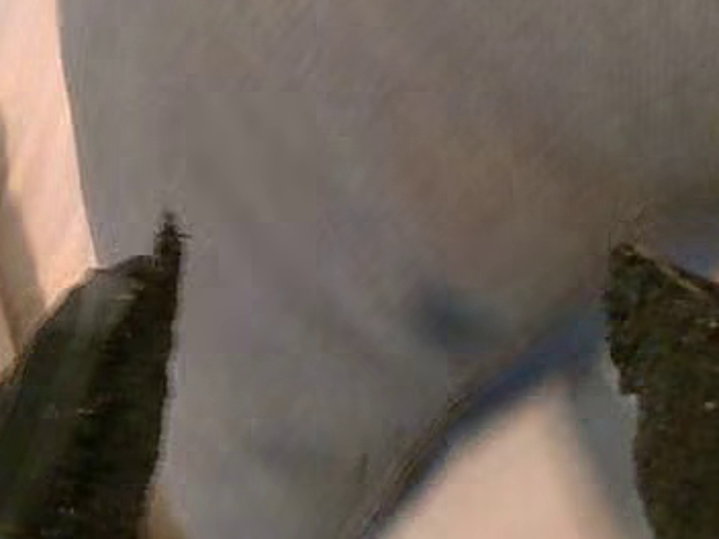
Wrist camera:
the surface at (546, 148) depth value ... 120mm
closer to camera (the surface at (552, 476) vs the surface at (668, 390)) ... The surface at (668, 390)
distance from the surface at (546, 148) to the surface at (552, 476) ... 89mm
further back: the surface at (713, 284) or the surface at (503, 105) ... The surface at (503, 105)
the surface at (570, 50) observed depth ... 115mm
